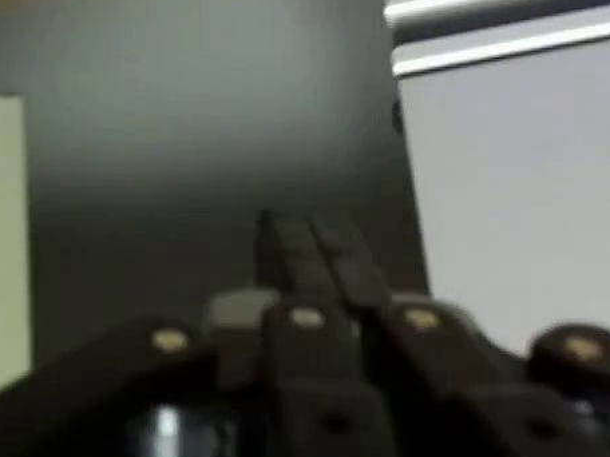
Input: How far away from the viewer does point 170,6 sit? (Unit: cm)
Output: roughly 107.3 cm
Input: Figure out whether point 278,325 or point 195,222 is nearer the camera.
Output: point 278,325
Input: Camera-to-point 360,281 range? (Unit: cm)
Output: roughly 14.6 cm
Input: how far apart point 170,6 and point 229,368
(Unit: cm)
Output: roughly 99.3 cm
